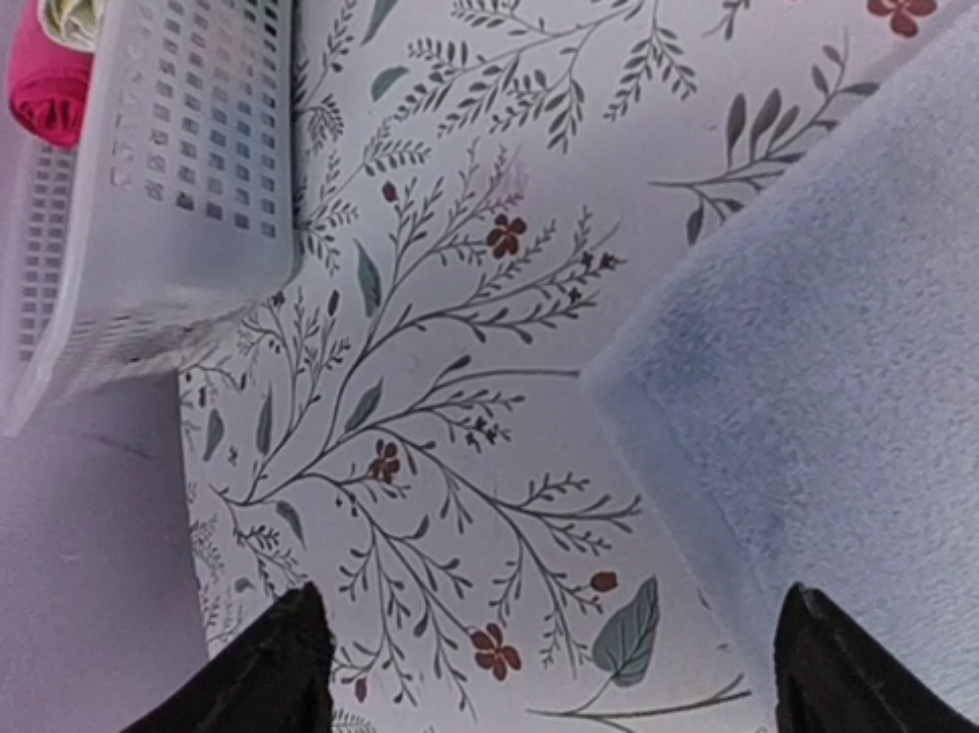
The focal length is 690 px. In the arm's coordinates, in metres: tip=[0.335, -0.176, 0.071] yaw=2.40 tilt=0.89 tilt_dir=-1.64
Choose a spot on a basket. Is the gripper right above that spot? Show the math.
Basket: pixel (148, 233)
Where the gripper would land: (731, 556)
Error right in the picture ≈ -0.166 m
Error up in the picture ≈ 0.089 m
Picture right, in the arm's axes = (cos(yaw), sin(yaw)) = (cos(2.40), sin(2.40)) = (-0.737, 0.675)
Picture up, in the arm's axes = (-sin(yaw), cos(yaw)) = (-0.675, -0.737)
Move = error right × picture right + error up × picture up = -0.166 × (-0.737, 0.675) + 0.089 × (-0.675, -0.737) = (0.062, -0.178) m
Target = tip + move = (0.335, -0.176) + (0.062, -0.178) = (0.397, -0.354) m
Distance to move = √(0.062² + (-0.178)²) = 0.188 m
Lined up (within 0.02 m)? 0.188 ≥ 0.02, so no
